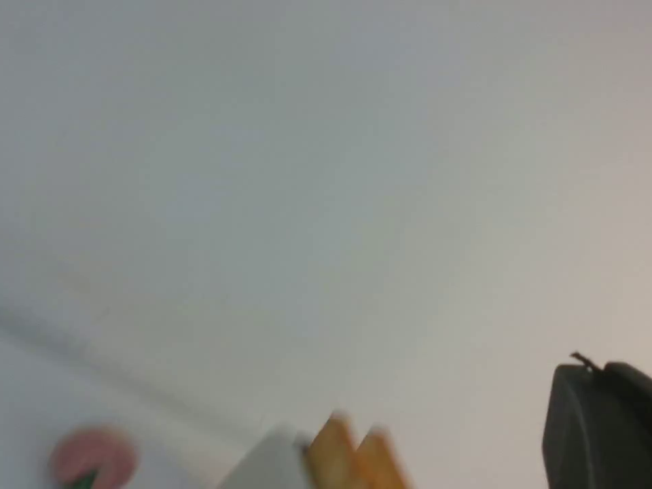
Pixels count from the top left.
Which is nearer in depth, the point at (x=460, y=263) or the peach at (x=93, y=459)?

the peach at (x=93, y=459)

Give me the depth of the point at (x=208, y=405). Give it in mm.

approx. 802 mm

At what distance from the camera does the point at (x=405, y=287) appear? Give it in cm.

approx. 76.2 cm

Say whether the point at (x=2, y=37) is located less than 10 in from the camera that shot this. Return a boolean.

false

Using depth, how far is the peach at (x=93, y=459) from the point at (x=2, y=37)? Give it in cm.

approx. 40.4 cm

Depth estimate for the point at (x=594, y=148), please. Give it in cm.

approx. 70.5 cm

